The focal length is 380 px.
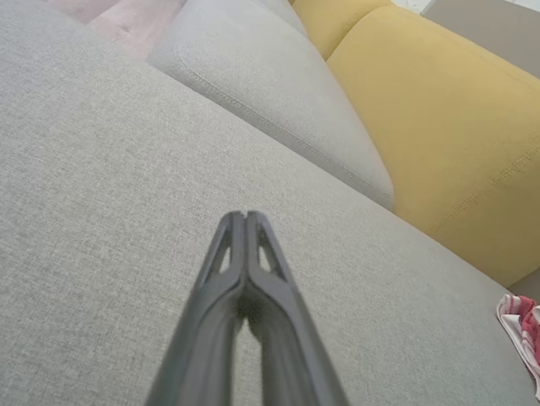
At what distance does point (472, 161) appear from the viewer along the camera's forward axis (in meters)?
0.76

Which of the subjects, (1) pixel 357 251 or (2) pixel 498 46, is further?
(2) pixel 498 46

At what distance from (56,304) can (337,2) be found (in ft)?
6.54

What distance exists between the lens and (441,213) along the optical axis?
0.78 meters

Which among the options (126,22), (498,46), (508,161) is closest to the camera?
(508,161)

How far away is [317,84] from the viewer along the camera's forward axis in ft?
3.09

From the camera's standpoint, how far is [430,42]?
1.08m

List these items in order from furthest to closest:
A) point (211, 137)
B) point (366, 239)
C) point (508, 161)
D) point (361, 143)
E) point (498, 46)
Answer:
point (498, 46) → point (361, 143) → point (508, 161) → point (366, 239) → point (211, 137)

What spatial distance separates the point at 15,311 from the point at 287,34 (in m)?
1.25

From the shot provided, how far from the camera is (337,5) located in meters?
1.82

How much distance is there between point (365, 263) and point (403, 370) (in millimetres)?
102

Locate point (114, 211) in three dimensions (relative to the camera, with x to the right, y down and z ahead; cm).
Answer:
(-9.7, 0.5, 22.9)

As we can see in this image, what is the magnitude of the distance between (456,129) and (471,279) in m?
0.40

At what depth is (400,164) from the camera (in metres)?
0.92

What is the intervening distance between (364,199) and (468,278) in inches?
7.22

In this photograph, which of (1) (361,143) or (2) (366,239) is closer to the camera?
(2) (366,239)

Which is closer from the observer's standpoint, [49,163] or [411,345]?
[49,163]

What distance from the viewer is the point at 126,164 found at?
10.39 inches

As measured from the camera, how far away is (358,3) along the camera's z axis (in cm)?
162.7

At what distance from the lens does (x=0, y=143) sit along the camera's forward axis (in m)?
0.21

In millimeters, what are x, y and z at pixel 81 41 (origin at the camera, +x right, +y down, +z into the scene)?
(-193, -166, 368)

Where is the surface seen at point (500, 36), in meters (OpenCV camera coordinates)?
(0.784, -0.567, 1.308)

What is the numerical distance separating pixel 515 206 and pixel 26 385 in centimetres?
81.0
